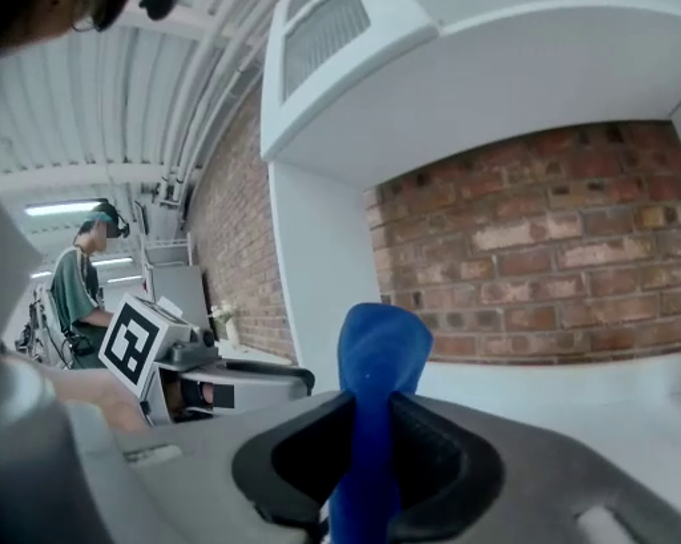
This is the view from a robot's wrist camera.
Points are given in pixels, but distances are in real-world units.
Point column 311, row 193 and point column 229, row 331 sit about 1.297 m from each other.
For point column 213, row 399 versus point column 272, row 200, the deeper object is point column 272, row 200.
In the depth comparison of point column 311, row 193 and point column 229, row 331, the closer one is point column 311, row 193.
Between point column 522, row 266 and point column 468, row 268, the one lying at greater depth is point column 468, row 268.
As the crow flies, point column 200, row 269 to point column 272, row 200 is 2.147 m.
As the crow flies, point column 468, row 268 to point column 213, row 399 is 0.471 m.
